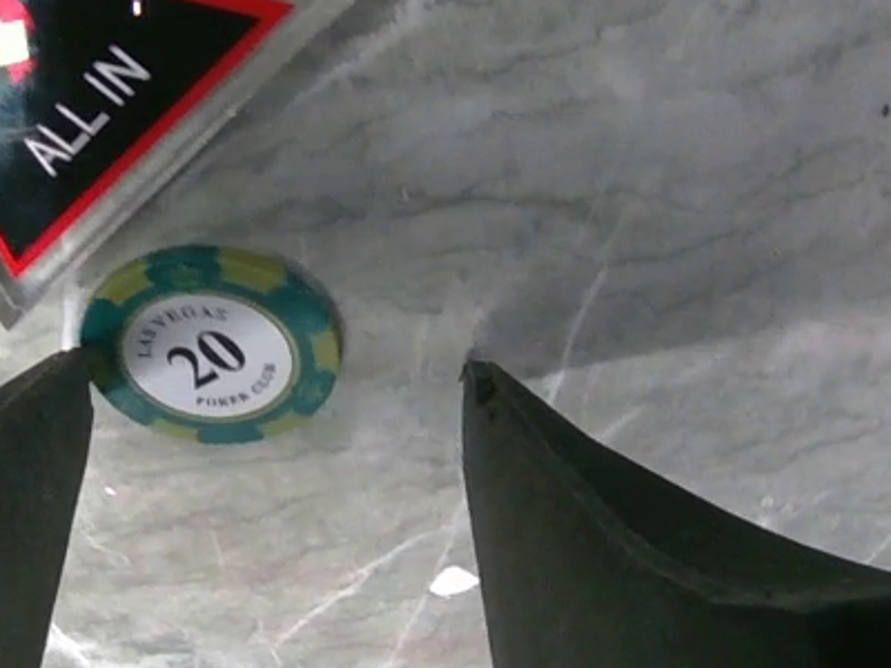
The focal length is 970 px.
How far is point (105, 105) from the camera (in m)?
0.118
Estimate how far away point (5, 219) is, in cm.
12.9
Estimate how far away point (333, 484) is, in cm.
17.1
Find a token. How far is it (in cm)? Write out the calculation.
Pixel: (208, 328)
Edge pixels: (81, 326), (339, 362)
Size in pixels = √((339 - 81)² + (362 - 326)²) = 260 px
True size ≈ 4.0 cm
Distance = focal length · true size / size in pixels = 970 · 4.0 / 260 = 14.9 cm
